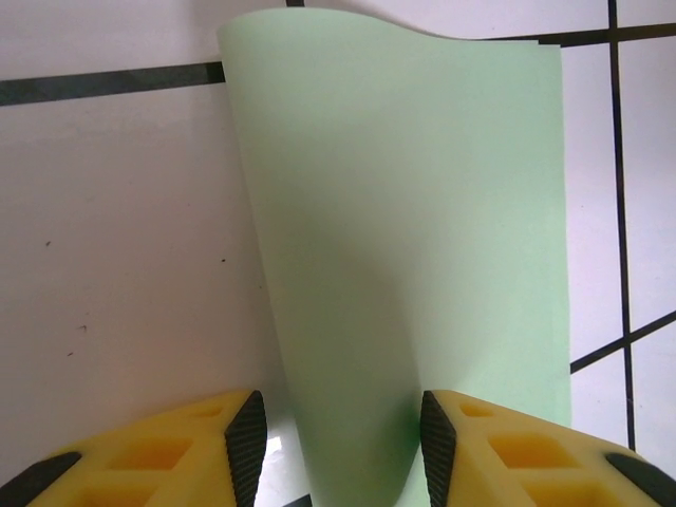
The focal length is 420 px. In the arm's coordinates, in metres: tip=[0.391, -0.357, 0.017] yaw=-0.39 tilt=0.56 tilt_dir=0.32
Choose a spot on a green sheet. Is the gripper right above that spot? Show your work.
Green sheet: pixel (402, 150)
Spot straight below the gripper: (335, 401)
Offset right in the picture ≈ 0.017 m
Offset up in the picture ≈ 0.058 m
Picture right, in the arm's axes = (cos(yaw), sin(yaw)) = (cos(-0.39), sin(-0.39)) = (0.925, -0.380)
Picture up, in the arm's axes = (-sin(yaw), cos(yaw)) = (0.380, 0.925)
Move = offset right * picture right + offset up * picture up = 0.017 * (0.925, -0.380) + 0.058 * (0.380, 0.925) = (0.038, 0.047) m
Target = tip + move = (0.391, -0.357) + (0.038, 0.047) = (0.429, -0.310) m
Length of the move = sqrt(0.038^2 + 0.047^2) = 0.060 m
Lined up (within 0.02 m)? 0.060 >= 0.02, so no
